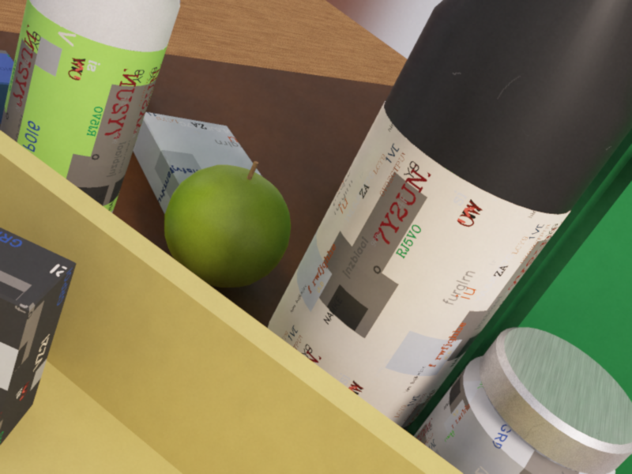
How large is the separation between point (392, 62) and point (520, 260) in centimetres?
506.5

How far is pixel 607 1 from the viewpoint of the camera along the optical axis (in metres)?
0.182

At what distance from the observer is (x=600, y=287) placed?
266 mm

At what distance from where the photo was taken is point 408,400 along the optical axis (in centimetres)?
25.2

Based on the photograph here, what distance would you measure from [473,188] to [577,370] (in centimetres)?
8.6

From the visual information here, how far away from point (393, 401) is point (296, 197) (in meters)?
0.258

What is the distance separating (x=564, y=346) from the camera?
0.247 m

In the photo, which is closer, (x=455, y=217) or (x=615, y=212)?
(x=455, y=217)

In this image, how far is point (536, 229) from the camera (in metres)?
0.213

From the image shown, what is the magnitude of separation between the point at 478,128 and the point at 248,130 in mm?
373

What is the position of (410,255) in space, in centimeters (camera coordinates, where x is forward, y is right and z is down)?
(21.7, 3.1, 0.6)

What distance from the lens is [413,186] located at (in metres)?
0.210

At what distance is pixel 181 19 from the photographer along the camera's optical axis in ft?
12.138

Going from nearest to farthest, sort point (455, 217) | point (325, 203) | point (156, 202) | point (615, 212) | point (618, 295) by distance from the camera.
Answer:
point (455, 217), point (615, 212), point (618, 295), point (156, 202), point (325, 203)

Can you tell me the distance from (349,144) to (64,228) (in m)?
0.414

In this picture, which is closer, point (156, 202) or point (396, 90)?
point (396, 90)

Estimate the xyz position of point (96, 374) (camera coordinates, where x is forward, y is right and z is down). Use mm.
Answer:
(255, -86, 54)

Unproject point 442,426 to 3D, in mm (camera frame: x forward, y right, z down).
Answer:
(237, 46, 69)

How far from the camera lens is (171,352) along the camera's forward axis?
23.3 centimetres

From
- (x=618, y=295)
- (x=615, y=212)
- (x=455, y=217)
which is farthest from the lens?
(x=618, y=295)

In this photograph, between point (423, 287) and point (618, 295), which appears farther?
point (618, 295)

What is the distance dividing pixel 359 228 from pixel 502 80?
0.069m

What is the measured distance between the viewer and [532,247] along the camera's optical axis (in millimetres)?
220
